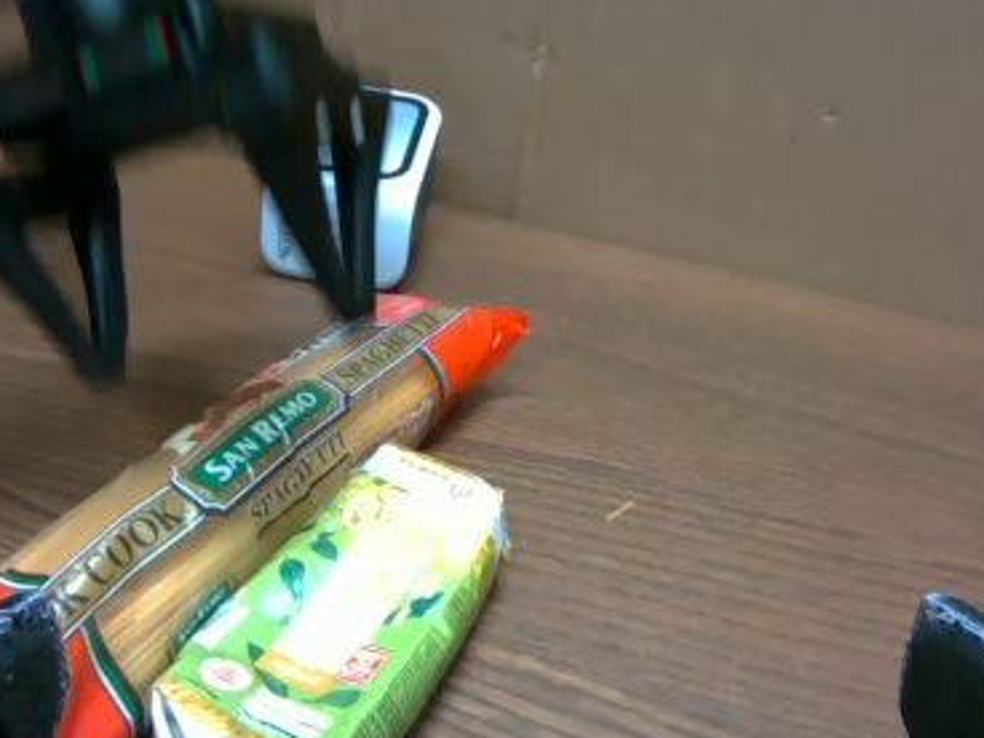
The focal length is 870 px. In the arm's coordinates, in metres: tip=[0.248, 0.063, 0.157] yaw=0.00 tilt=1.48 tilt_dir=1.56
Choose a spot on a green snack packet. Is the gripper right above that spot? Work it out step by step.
Green snack packet: pixel (292, 688)
Going straight down, the gripper lands: below the image
Error right in the image ≈ -0.037 m
Error up in the image ≈ 0.095 m
Image right, in the arm's axes = (cos(yaw), sin(yaw)) = (cos(0.00), sin(0.00)) = (1.000, 0.000)
Image up, in the arm's axes = (-sin(yaw), cos(yaw)) = (0.000, 1.000)
Move = error right * image right + error up * image up = -0.037 * (1.000, 0.000) + 0.095 * (0.000, 1.000) = (-0.037, 0.095) m
Goal = tip + move = (0.248, 0.063) + (-0.037, 0.095) = (0.211, 0.158) m
Distance to move = sqrt((-0.037)^2 + 0.095^2) = 0.102 m
Lined up (within 0.02 m)? 0.102 >= 0.02, so no
